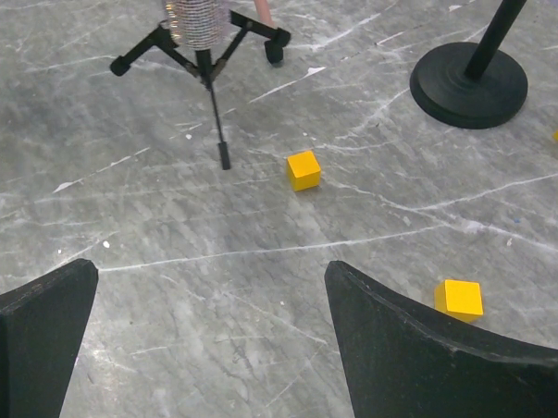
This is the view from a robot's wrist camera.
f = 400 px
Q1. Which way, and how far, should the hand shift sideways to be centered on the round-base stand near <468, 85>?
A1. right by 0.252 m

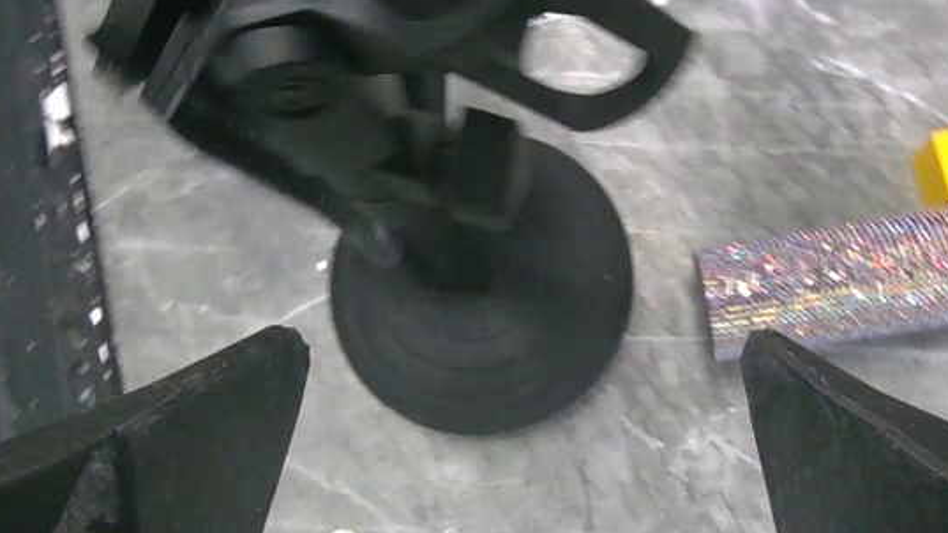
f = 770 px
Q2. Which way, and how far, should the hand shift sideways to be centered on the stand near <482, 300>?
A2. left by 0.018 m

